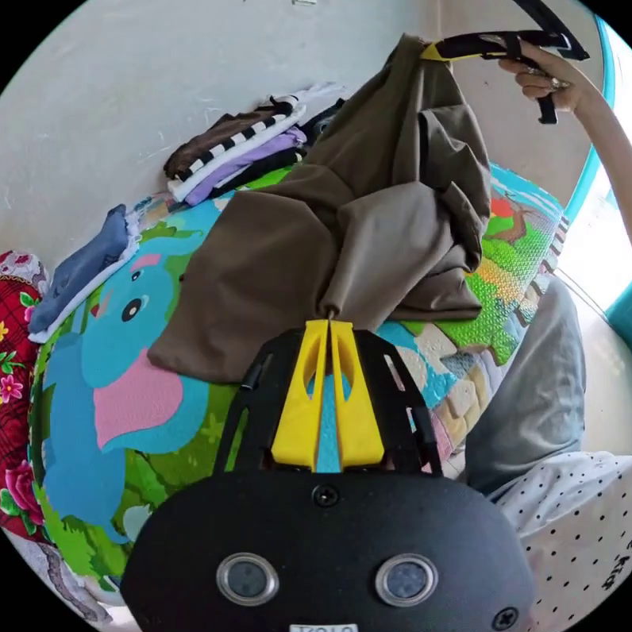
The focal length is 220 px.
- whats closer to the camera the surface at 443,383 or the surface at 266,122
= surface at 443,383
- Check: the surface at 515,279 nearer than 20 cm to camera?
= No.
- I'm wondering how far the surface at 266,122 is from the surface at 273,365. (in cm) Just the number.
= 77.1
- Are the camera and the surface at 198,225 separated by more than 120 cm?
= No.
